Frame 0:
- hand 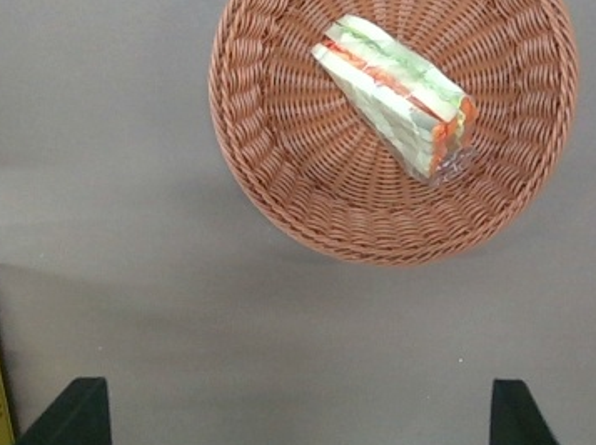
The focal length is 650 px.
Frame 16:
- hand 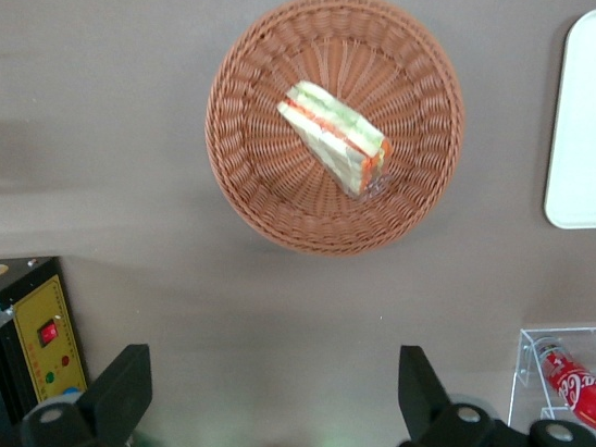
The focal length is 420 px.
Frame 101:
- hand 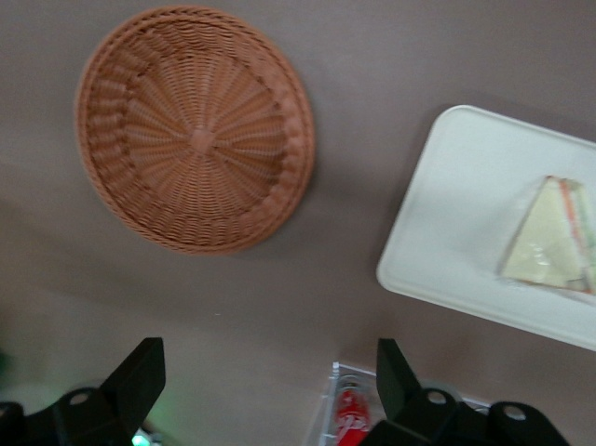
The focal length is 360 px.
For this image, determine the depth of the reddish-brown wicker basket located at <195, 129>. 18.6 inches
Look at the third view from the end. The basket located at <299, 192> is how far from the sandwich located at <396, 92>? 5.7 inches
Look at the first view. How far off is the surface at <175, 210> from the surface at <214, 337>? 5.1 inches
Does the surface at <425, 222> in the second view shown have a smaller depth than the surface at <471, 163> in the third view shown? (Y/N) N
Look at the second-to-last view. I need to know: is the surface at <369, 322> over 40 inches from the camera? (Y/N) N
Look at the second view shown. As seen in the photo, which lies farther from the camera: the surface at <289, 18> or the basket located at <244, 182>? the basket located at <244, 182>
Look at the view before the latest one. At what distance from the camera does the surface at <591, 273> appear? 22.6 inches
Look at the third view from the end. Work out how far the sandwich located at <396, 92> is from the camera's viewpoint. 17.9 inches
